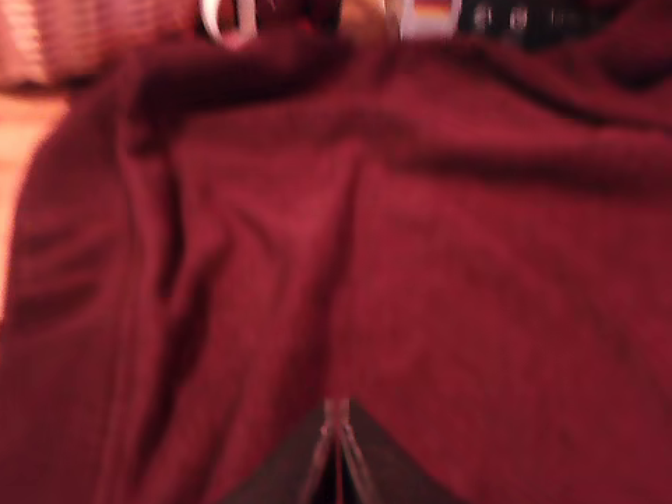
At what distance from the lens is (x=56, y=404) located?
0.792ft

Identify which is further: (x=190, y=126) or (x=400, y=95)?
(x=400, y=95)

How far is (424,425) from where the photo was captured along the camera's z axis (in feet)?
0.835

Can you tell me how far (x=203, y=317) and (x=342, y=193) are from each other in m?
0.113

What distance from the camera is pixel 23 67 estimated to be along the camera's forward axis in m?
0.384

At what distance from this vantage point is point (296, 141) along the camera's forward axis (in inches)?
15.02

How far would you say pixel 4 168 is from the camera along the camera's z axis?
34.9cm

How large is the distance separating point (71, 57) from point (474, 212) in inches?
10.29

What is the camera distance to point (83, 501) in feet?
0.705

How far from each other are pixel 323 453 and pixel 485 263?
0.788ft

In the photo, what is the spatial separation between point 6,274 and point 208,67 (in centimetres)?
16.7

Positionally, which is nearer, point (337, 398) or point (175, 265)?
point (337, 398)

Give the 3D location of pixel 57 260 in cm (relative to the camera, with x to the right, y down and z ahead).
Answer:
(-13.2, 0.4, 29.6)

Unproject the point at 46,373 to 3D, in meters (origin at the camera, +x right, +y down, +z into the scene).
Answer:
(-0.118, 0.050, 0.251)

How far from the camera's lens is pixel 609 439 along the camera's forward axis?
0.848 ft

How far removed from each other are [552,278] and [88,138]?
25.7 cm

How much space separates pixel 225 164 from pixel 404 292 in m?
0.131

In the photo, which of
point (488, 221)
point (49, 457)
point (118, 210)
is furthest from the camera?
point (488, 221)

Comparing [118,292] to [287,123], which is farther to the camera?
[287,123]

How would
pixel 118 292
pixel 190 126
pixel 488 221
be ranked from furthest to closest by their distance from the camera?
pixel 190 126 → pixel 488 221 → pixel 118 292

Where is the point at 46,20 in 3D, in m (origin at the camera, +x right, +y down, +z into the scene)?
(-0.168, -0.135, 0.368)

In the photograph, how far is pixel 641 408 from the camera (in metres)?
0.271

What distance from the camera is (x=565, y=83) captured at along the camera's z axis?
44.4 cm
